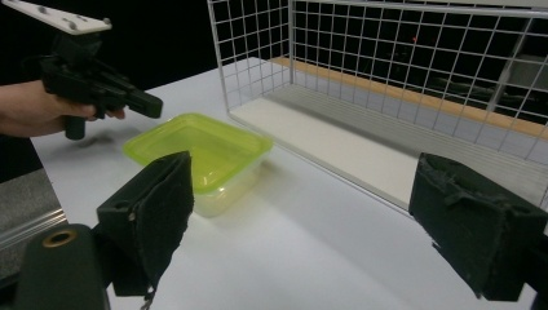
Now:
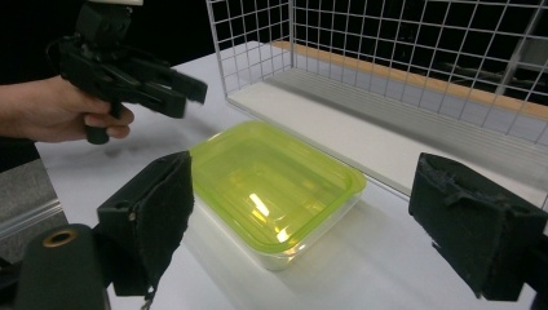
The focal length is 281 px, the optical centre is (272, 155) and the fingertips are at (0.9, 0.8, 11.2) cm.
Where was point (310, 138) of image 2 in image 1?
[311, 154]
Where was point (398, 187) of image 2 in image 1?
[396, 202]
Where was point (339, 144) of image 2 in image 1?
[338, 159]
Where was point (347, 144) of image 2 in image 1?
[346, 159]
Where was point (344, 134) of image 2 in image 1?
[343, 150]
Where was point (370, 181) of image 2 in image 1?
[368, 195]
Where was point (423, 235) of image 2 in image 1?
[422, 236]
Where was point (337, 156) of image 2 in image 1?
[337, 172]
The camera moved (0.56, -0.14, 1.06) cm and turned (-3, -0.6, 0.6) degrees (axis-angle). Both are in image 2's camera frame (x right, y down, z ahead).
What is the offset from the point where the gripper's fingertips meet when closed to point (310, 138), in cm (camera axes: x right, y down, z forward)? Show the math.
Match in image 1: (311, 154)
Lens distortion: small
With the camera's turn undone = (311, 154) rotated by (3, 0.6, -0.6) degrees = (314, 139)
Disparity in x = 314 − 310 = 4 px, too small to triangulate
Depth by eye ≈ 34.2 cm
Right of the camera = (x − centre x) × depth / focal length = (310 − 272) × 34.2 / 281 = 4.6 cm
Down from the camera = (y − centre y) × depth / focal length = (138 − 155) × 34.2 / 281 = -2.1 cm
From the fingertips = (right, down, depth) − fingertips = (4.6, -2.1, 34.2) − (0.9, 0.8, 11.2) = (3.7, -2.9, 23.0) cm
Between the fingers? no
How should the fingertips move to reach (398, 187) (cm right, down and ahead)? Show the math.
Match in image 1: (396, 202)
Lens distortion: small
With the camera's turn undone = (396, 202) rotated by (3, 0.6, -0.6) degrees = (399, 186)
Disparity in x = 399 − 398 = 1 px, too small to triangulate
Depth by eye ≈ 27.5 cm
Right of the camera = (x − centre x) × depth / focal length = (398 − 272) × 27.5 / 281 = 12.3 cm
Down from the camera = (y − centre y) × depth / focal length = (187 − 155) × 27.5 / 281 = 3.1 cm
From the fingertips = (right, down, depth) − fingertips = (12.3, 3.1, 27.5) − (0.9, 0.8, 11.2) = (11.4, 2.3, 16.3) cm
Between the fingers? no
